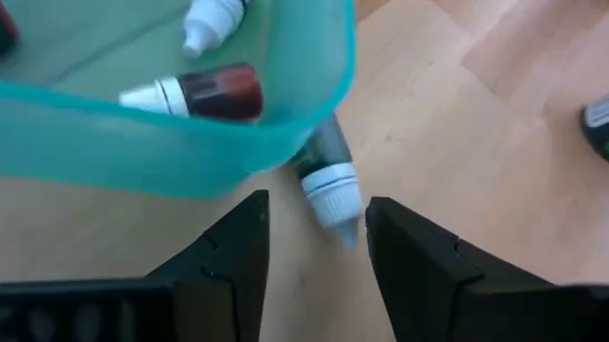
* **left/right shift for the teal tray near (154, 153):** left by 39 mm
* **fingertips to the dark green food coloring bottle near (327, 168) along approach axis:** 6 mm
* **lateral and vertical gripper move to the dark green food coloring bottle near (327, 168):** right by 2 mm and up by 10 mm
